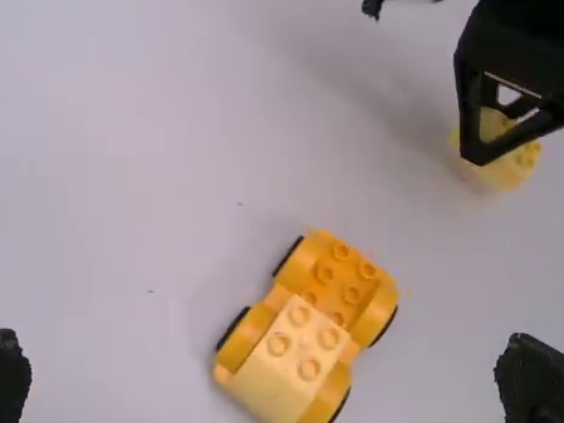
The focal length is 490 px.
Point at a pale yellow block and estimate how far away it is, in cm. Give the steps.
Position in the image: (276, 383)
Endpoints: (255, 412), (325, 317)
Span in pixels = sqrt((325 - 255)**2 + (412 - 317)**2) = 118 px
Actual span ~ 5.1 cm
Depth = focal length * actual span / span in pixels = 490 * 5.1 / 118 = 21.2 cm
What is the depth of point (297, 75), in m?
0.344
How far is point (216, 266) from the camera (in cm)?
26.5
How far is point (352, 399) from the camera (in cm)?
24.2
